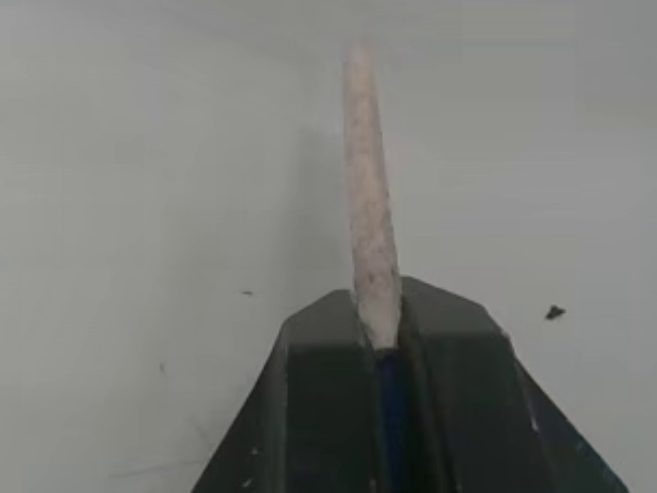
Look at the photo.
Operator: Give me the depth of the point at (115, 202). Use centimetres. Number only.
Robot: 12.3
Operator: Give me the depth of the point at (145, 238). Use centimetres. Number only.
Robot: 12.0
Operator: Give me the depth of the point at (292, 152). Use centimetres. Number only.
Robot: 13.0
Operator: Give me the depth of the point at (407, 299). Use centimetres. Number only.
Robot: 8.8
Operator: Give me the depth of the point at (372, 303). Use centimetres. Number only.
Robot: 9.0
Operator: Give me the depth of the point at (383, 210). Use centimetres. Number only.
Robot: 11.4
